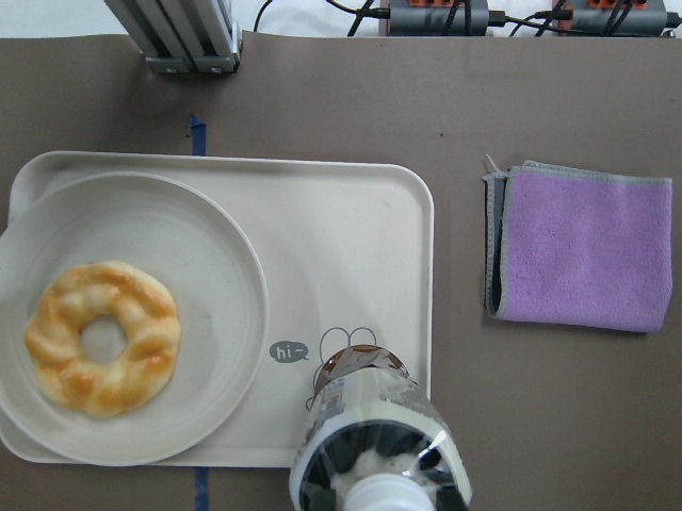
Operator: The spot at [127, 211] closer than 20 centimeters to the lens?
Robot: Nope
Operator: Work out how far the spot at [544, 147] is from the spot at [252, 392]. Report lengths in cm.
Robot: ~29.7 centimeters
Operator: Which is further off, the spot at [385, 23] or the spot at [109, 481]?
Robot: The spot at [385, 23]
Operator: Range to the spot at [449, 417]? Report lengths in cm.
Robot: ~37.5 centimeters
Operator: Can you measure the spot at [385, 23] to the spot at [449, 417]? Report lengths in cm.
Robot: ~35.5 centimeters
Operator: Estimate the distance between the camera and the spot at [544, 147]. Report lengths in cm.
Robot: ~39.2 centimeters
